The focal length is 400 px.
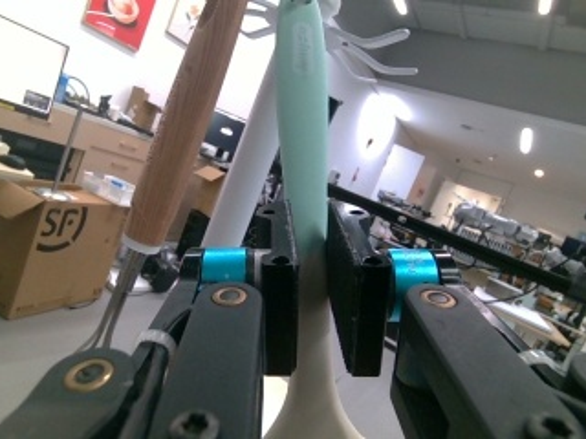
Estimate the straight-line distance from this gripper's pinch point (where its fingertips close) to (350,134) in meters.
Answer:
5.52

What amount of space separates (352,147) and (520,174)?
2.15m

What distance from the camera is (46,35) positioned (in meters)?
1.49

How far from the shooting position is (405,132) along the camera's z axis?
5658 mm

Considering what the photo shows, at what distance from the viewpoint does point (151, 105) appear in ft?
10.13

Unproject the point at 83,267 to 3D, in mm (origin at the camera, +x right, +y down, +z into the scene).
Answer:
(-962, 223, 1767)

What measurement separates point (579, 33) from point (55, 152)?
17.204 ft

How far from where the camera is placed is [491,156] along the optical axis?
5.35 meters

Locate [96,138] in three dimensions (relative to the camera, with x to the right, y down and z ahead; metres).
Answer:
(-1.270, -0.525, 2.487)

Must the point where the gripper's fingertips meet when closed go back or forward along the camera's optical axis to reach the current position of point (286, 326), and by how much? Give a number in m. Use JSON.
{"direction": "back", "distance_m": 0.037}

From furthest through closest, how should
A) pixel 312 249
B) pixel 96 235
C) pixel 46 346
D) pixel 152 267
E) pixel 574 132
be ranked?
pixel 574 132, pixel 152 267, pixel 96 235, pixel 46 346, pixel 312 249

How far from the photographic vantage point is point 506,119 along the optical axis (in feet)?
17.29

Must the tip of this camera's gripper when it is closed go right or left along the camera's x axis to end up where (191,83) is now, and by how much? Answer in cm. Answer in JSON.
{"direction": "left", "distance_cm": 4.3}

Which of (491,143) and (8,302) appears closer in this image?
(8,302)

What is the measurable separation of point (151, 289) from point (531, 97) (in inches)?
197.21

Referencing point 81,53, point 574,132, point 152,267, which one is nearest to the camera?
point 152,267

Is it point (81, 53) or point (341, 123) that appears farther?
point (341, 123)

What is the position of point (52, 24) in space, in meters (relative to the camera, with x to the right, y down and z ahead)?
(-1.571, -1.272, 2.487)

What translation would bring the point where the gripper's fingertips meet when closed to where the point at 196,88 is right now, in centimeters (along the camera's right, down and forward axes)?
(-4.1, -5.9, 4.1)

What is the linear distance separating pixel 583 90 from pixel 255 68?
152.15 inches

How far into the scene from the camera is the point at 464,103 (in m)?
5.46

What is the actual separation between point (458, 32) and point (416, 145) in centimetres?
153.4

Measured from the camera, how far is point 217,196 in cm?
302.4

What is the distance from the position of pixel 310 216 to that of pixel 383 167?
5.56 meters

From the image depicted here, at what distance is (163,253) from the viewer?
2.51 metres

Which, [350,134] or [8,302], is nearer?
[8,302]

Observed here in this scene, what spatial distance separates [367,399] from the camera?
6.813ft
